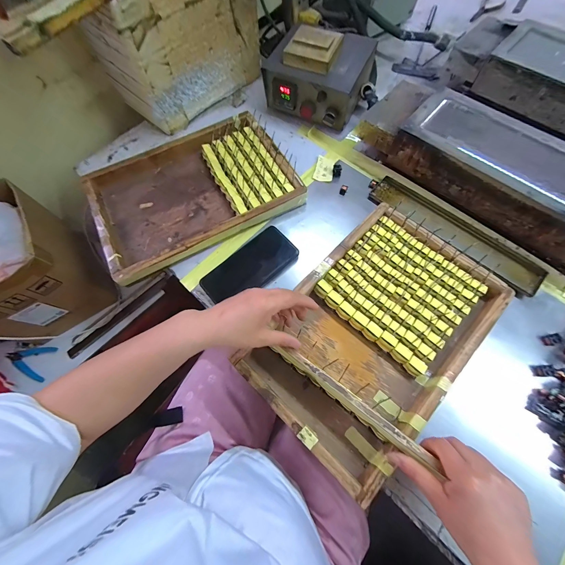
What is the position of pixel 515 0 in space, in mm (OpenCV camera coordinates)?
(593, -718, 659)

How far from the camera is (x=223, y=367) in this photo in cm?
45.8

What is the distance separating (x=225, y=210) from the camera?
18.85 inches

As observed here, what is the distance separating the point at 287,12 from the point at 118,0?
1.160 ft

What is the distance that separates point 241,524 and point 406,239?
0.44m

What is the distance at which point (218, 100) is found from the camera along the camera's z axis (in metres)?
0.58

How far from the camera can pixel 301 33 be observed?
46.7cm

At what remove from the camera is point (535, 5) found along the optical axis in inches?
25.57

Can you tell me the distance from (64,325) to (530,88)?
109.0 centimetres

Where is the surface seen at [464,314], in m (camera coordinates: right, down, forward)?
(0.263, 0.046, 0.374)

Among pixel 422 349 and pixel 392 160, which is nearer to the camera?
pixel 422 349

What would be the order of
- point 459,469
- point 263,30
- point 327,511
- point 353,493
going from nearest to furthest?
point 459,469 < point 353,493 < point 327,511 < point 263,30

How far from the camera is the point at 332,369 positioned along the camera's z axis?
374 mm

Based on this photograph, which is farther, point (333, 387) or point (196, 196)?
point (196, 196)

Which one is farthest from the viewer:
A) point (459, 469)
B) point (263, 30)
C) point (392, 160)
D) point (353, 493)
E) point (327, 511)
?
point (263, 30)

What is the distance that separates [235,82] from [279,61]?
0.15 metres

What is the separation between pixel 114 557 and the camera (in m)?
0.17

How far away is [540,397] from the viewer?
0.35 meters

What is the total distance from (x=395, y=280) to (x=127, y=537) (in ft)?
1.32

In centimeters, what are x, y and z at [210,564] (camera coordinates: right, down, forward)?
(-5.9, 23.2, 21.3)

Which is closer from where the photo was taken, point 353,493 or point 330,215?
point 353,493

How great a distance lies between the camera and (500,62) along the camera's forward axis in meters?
0.47

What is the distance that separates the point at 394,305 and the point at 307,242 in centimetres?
17.7
